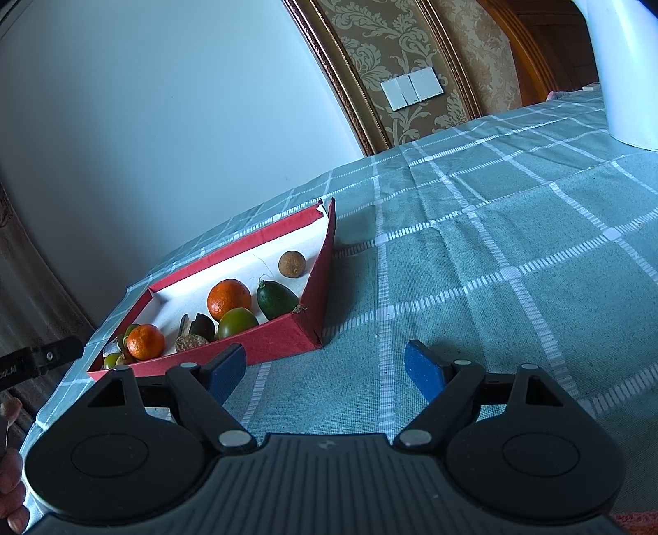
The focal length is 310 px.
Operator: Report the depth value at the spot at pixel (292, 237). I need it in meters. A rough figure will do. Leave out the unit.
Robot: 0.36
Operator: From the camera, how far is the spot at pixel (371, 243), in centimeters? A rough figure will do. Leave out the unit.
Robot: 29
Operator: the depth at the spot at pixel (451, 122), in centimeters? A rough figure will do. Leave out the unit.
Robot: 79
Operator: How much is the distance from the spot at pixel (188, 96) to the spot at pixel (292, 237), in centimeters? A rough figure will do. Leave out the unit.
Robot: 72
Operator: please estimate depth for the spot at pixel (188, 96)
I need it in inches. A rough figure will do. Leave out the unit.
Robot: 29
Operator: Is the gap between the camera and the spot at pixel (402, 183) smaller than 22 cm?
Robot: Nope.
